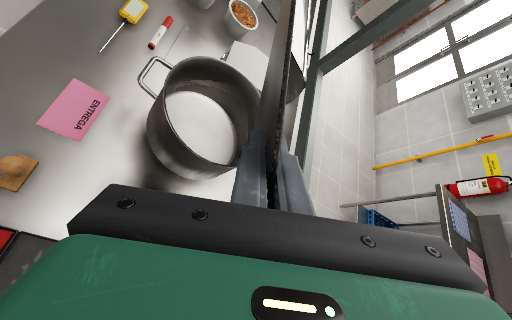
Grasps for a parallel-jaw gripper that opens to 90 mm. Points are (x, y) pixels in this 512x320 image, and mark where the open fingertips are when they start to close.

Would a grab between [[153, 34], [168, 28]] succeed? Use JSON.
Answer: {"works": false, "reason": "too_narrow"}

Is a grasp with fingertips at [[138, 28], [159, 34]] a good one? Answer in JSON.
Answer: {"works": false, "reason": "finger_hits_object"}

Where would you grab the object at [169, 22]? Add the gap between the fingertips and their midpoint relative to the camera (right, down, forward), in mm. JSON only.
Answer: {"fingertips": [[153, 28], [166, 38]], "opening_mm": 39, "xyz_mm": [-270, -358, 672]}

